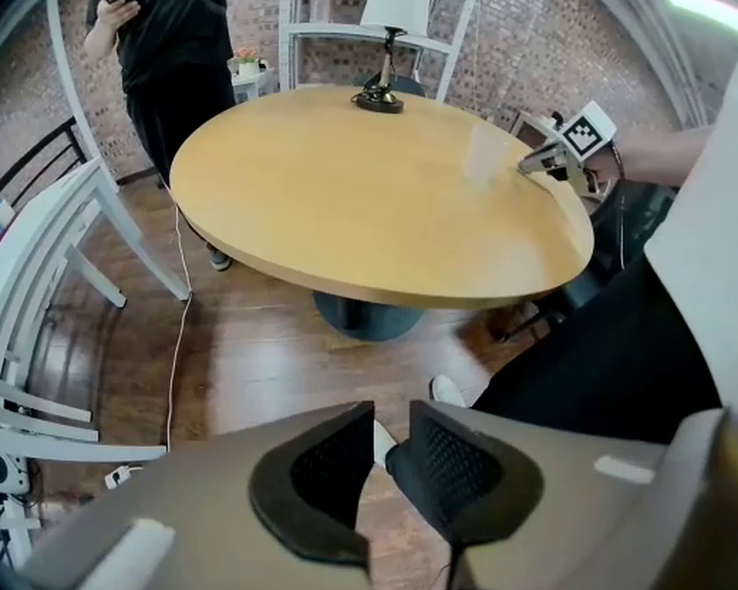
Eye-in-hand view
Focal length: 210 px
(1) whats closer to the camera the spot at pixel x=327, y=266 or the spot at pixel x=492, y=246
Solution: the spot at pixel x=327, y=266
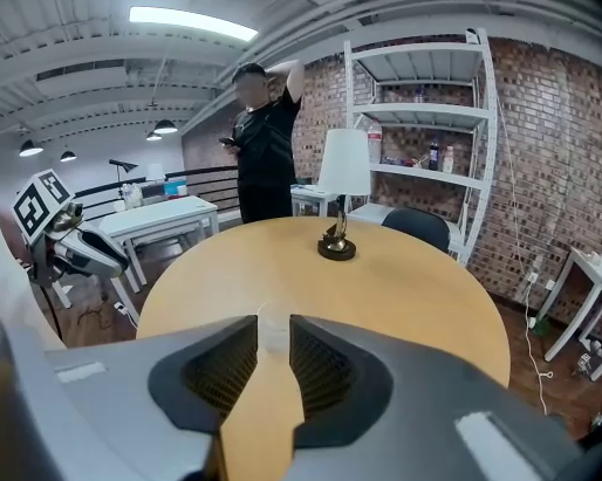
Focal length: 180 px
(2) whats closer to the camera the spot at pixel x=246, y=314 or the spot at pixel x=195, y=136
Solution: the spot at pixel x=246, y=314
